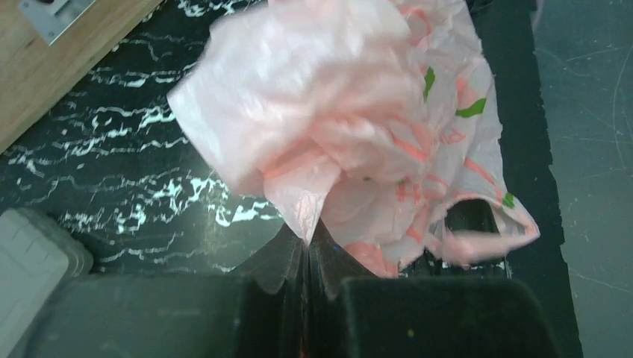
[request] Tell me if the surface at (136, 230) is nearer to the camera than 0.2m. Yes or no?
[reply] No.
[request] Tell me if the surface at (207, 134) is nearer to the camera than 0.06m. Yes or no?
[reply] No.
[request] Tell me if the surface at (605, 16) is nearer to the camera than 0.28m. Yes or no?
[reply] No.
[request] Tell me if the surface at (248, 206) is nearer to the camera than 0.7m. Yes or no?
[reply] Yes.
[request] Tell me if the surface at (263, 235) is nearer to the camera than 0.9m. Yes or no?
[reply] Yes.
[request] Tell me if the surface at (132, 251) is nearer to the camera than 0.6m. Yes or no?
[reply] Yes.
